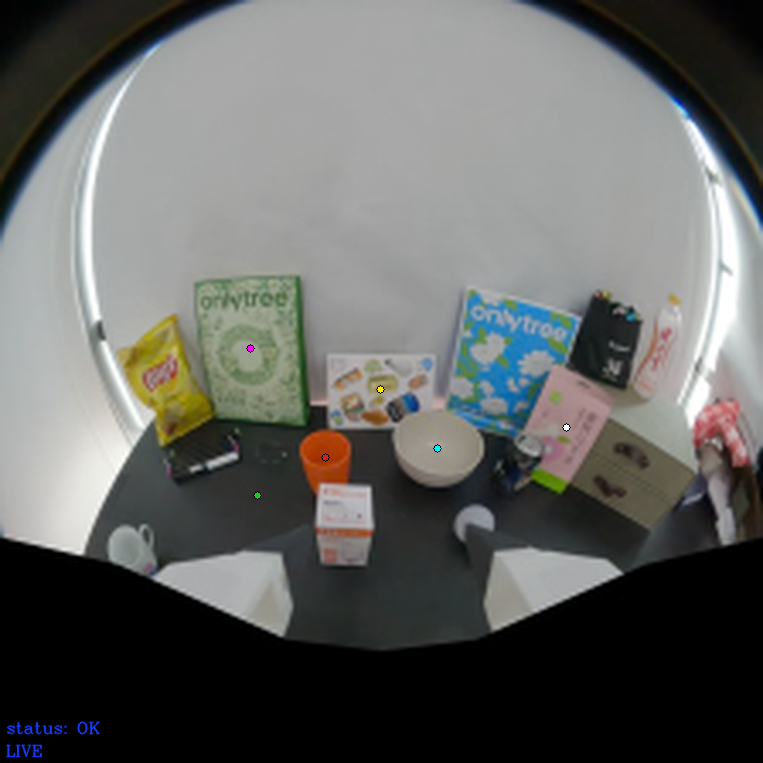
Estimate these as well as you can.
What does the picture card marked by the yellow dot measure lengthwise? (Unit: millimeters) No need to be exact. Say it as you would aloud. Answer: Two hundred nine millimetres.
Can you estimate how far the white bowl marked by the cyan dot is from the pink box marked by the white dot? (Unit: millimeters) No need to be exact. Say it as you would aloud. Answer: Two hundred forty millimetres.
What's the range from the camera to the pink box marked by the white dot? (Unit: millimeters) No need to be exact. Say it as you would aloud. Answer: Four hundred thirty-six millimetres.
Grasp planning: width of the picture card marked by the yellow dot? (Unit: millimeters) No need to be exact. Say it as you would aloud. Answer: One hundred forty-three millimetres.
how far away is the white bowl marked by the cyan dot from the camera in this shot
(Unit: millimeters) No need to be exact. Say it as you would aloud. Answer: Five hundred thirty-four millimetres.
